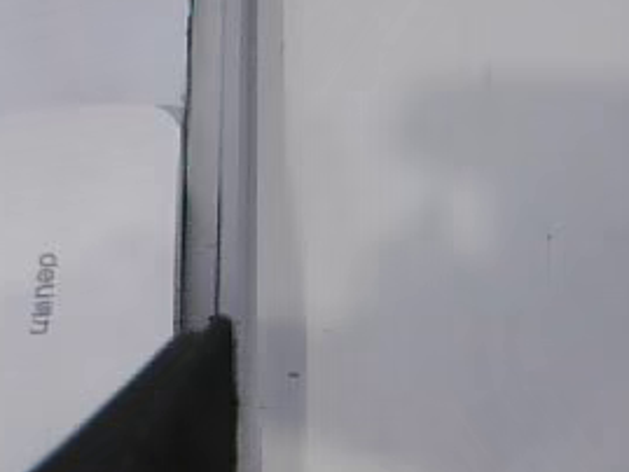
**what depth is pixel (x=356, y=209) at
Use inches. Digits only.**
14.2

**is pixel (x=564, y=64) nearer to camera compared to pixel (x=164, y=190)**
no

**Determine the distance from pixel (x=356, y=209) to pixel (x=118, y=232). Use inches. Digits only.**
3.2

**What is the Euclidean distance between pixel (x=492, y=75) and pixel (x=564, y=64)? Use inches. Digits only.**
1.0

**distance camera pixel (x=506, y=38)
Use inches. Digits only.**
15.5

